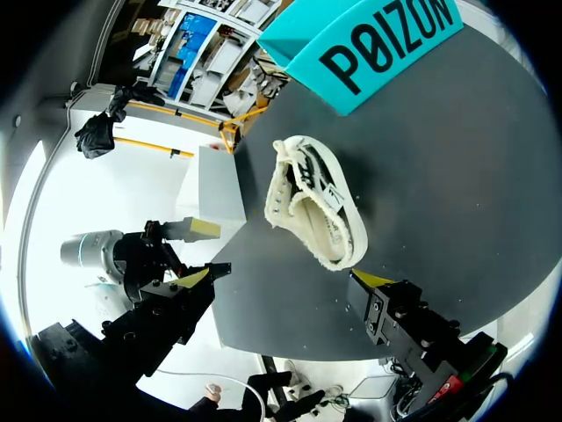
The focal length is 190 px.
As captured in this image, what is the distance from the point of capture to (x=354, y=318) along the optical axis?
0.791 feet

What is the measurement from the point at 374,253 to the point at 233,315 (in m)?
0.51

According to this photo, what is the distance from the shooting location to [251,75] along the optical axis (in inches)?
67.24

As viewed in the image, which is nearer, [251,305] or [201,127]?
[251,305]

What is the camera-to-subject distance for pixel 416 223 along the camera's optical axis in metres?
0.20

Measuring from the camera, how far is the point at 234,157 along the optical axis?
2.125 feet

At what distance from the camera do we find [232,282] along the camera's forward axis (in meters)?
0.55

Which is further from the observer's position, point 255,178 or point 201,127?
point 201,127

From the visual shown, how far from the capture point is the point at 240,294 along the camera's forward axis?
0.51 metres

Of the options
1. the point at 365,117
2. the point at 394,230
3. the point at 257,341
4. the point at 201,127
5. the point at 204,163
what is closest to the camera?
the point at 394,230

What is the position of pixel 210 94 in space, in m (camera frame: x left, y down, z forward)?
(0.851, -1.353, 1.783)

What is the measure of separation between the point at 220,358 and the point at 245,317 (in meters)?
1.31

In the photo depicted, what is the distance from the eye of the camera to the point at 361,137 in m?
0.28

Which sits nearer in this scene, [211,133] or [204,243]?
[204,243]

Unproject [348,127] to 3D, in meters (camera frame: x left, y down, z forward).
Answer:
(-0.120, -0.148, 0.299)

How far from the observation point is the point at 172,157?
1747 millimetres

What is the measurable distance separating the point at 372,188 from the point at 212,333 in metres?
1.68

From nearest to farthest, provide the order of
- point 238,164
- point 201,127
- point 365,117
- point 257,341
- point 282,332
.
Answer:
point 365,117
point 282,332
point 257,341
point 238,164
point 201,127

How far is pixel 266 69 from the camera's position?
1.29 meters

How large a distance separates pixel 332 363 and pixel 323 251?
1.20 m

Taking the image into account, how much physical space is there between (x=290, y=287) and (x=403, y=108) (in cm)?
39.2

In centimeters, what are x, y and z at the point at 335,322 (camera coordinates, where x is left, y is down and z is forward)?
(-9.0, 19.3, 26.5)

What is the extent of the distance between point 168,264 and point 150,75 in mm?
2781
